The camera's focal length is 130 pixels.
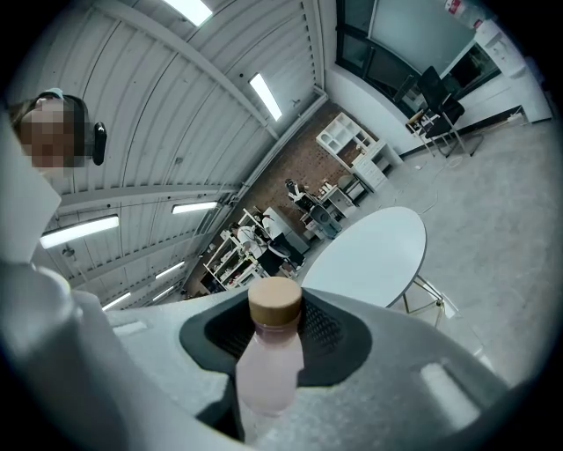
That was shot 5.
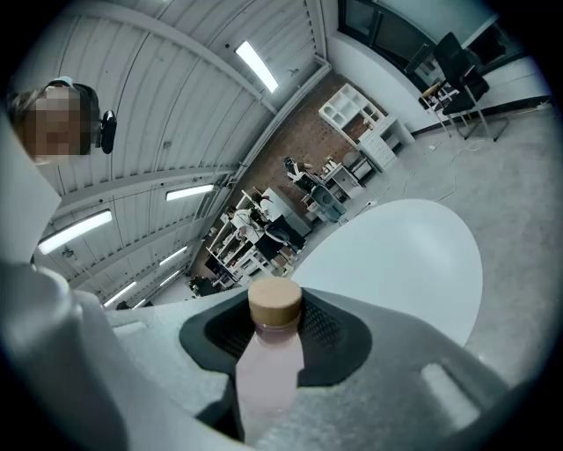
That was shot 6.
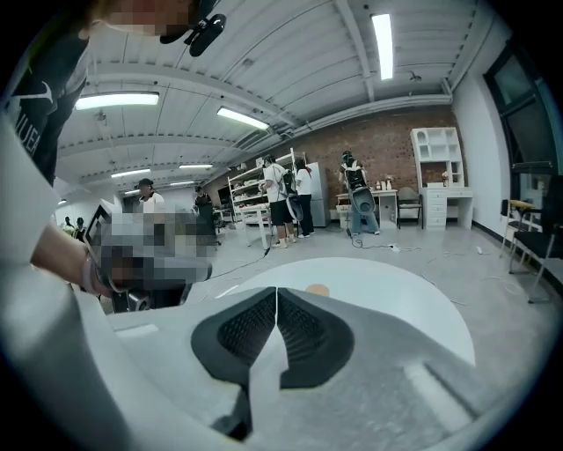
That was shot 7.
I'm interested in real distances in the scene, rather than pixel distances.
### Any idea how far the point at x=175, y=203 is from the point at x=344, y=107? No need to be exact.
Roughly 23 ft

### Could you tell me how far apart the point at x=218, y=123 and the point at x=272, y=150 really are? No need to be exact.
Roughly 6 ft

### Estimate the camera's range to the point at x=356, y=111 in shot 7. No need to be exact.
Roughly 7 ft

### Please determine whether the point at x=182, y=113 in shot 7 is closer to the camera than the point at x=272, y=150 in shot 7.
Yep

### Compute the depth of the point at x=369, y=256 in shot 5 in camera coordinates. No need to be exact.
Roughly 1 ft

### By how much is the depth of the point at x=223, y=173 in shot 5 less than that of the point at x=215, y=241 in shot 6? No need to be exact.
5 ft

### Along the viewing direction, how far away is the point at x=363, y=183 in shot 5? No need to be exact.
Roughly 9 ft

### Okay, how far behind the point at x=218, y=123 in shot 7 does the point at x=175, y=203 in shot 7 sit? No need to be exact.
Roughly 8 ft

